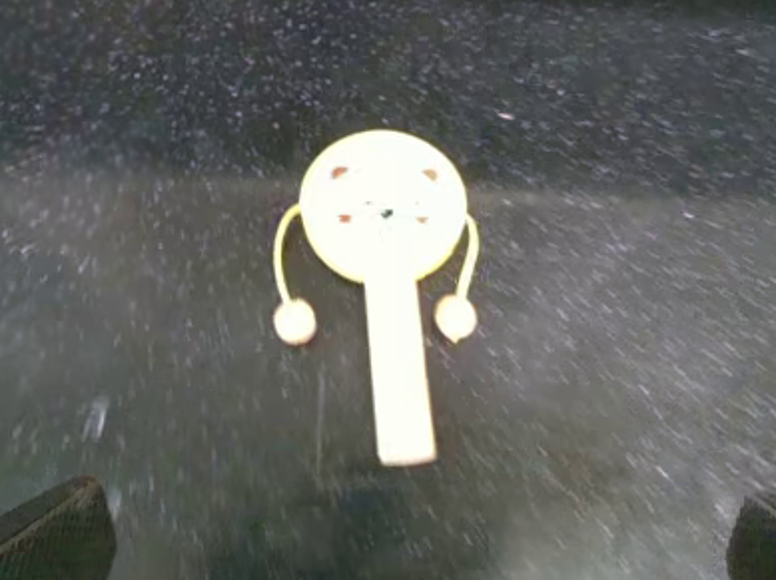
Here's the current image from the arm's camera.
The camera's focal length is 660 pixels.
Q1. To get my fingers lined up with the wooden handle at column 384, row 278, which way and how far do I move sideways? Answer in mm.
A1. left 12

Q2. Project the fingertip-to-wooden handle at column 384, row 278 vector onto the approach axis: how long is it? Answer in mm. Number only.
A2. 87

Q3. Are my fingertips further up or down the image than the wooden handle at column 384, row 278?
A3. down

